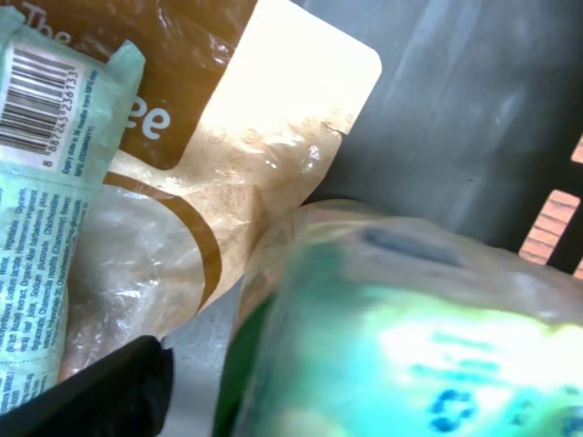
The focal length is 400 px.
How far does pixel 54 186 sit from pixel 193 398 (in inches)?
4.21

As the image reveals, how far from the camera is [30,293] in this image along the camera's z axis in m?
0.10

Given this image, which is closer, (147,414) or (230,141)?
(147,414)

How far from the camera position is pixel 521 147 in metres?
0.14

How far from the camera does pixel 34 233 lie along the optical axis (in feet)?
0.34

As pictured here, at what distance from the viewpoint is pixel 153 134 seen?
0.12 metres

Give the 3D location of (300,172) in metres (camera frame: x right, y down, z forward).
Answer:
(0.003, -0.016, 0.135)

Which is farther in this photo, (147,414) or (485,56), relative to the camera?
(485,56)

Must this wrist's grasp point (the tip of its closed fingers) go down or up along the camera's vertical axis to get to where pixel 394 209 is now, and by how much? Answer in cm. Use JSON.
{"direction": "up", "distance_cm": 3.7}

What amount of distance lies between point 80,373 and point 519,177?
0.14m

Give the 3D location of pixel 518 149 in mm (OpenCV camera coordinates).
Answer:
(82, -25, 136)

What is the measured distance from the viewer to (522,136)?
134 millimetres

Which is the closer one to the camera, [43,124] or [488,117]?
[43,124]

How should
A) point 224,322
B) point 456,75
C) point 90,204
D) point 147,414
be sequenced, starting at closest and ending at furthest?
point 147,414
point 90,204
point 456,75
point 224,322

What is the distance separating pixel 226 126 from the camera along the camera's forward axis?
128 mm

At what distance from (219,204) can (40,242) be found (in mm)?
51

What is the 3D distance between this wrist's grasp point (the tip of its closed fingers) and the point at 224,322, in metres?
0.07

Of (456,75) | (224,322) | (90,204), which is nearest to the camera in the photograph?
(90,204)

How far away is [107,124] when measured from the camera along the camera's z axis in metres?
0.11

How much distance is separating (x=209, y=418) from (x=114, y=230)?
92 millimetres

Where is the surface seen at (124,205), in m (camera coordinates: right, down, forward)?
(-0.055, -0.004, 0.136)

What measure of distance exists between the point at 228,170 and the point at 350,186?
0.141 ft

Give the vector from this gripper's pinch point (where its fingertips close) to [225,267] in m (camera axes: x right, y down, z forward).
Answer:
(-0.031, -0.017, 0.047)

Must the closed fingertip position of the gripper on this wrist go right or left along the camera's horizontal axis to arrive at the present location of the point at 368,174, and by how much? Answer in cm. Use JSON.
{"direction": "right", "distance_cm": 2.0}

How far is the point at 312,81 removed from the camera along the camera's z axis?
0.418 ft

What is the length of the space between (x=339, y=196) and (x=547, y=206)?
0.07 meters

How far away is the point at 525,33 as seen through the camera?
0.12 meters
